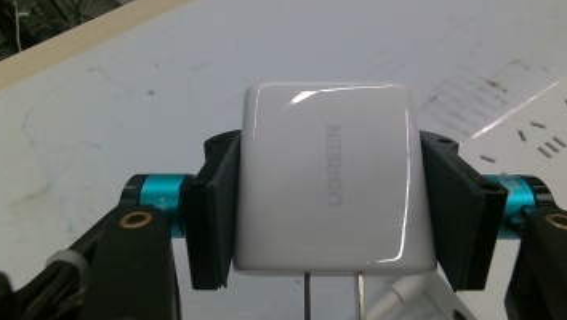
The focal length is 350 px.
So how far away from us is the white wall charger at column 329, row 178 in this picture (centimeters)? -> 8.6 cm.
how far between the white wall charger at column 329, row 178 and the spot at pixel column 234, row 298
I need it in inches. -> 5.3 in.
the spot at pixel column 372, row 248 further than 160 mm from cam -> Nope.
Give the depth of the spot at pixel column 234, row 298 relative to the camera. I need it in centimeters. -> 19.3 cm.
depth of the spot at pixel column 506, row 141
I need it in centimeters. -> 19.4 cm.
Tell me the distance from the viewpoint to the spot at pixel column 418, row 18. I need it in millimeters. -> 303 mm.
